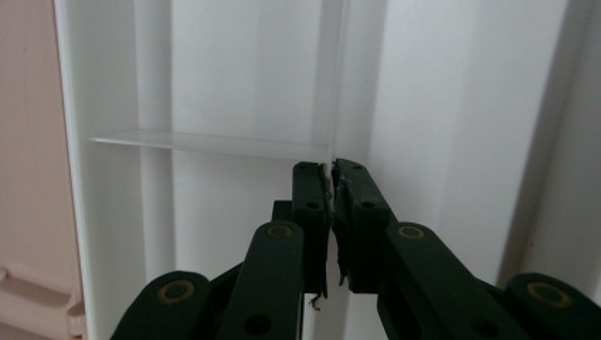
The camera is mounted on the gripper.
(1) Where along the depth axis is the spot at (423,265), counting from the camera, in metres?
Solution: About 0.063 m
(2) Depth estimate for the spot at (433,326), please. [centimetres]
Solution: About 5.2 cm
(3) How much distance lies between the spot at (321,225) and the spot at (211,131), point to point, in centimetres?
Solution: About 9.3 cm
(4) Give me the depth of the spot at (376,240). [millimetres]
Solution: About 79 mm
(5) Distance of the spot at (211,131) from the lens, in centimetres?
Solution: About 15.2 cm
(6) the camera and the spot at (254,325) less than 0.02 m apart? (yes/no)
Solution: No
